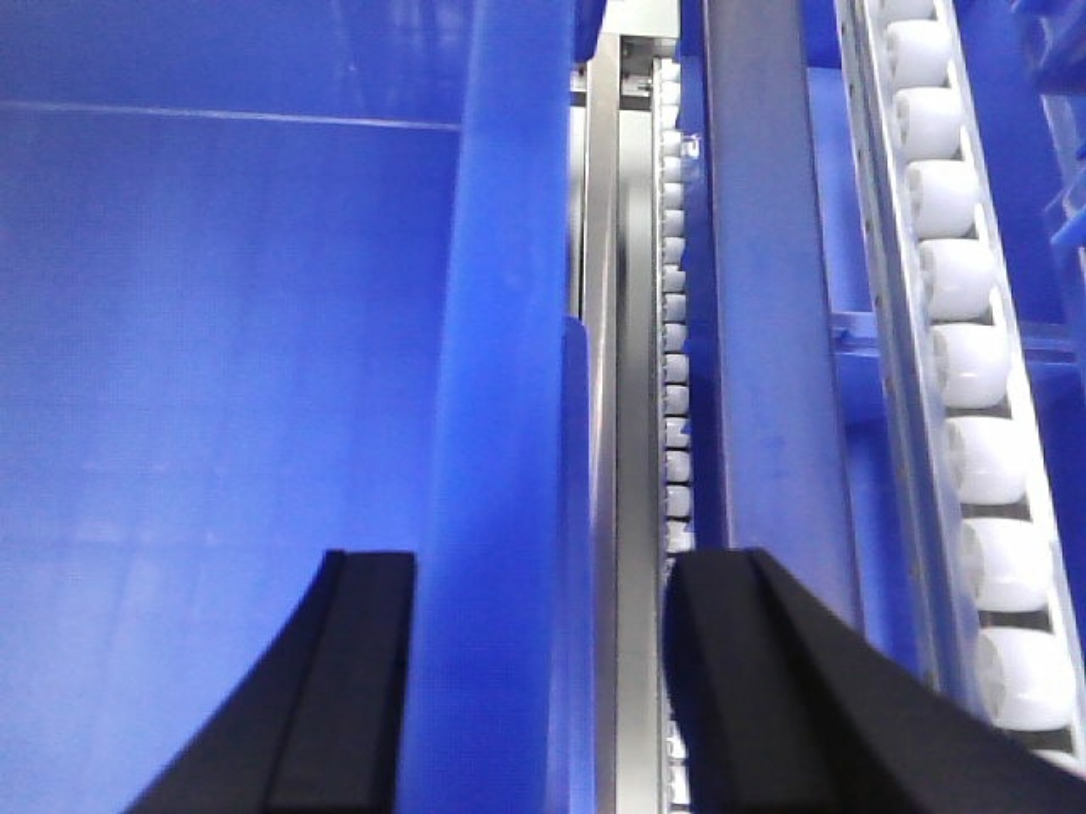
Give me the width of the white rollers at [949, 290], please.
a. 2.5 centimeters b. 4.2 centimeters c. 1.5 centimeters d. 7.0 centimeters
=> a
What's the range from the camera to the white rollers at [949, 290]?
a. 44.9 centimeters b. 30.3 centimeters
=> b
